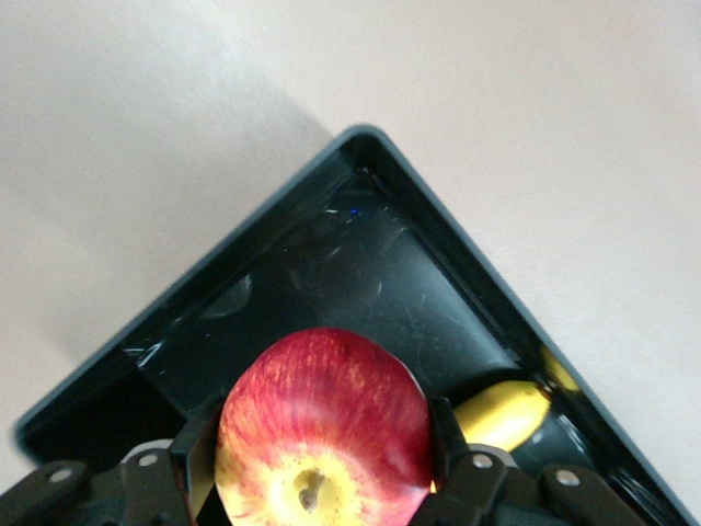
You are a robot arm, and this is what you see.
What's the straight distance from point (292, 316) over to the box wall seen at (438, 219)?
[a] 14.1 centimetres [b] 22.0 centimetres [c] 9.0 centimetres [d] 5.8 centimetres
a
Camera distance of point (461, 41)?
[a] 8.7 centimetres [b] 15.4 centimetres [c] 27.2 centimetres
c
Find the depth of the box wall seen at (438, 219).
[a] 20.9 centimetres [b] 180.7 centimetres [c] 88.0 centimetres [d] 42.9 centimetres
a
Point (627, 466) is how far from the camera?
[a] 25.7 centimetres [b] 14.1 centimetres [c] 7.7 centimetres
a
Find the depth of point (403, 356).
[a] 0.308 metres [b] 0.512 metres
a
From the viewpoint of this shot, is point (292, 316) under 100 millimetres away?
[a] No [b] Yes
a
